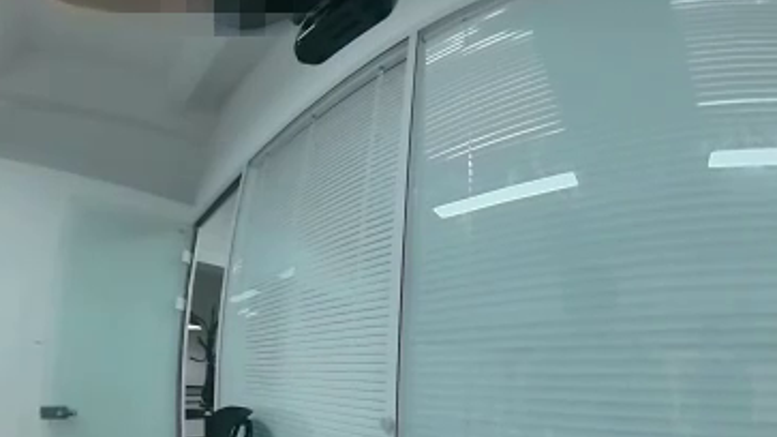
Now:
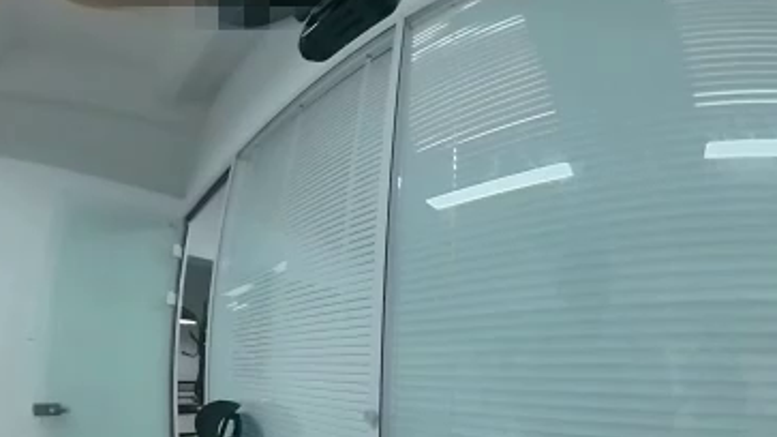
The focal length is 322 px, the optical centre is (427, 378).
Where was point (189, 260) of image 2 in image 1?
[198, 266]
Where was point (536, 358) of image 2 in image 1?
[547, 367]
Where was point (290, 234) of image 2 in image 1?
[302, 243]
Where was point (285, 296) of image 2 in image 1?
[298, 304]
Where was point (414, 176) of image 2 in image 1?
[428, 186]
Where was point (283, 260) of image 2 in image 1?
[292, 266]
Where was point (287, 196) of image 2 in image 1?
[300, 204]
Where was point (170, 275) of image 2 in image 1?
[178, 280]
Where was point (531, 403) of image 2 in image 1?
[543, 411]
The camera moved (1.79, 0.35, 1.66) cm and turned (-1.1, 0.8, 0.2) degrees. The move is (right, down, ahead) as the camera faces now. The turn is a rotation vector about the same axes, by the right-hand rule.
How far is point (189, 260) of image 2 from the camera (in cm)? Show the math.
Same point in image 1: (198, 266)
Lens distortion: too large to triangulate
Estimated depth ≈ 179.0 cm
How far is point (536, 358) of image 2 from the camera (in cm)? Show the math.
Same point in image 1: (547, 367)
Lens distortion: small
Without the rotation = (547, 367) rotated by (1.1, -0.8, -0.2) degrees = (542, 360)
Parallax in x = 542 - 536 = 6 px, too small to triangulate
Estimated depth ≈ 50.4 cm
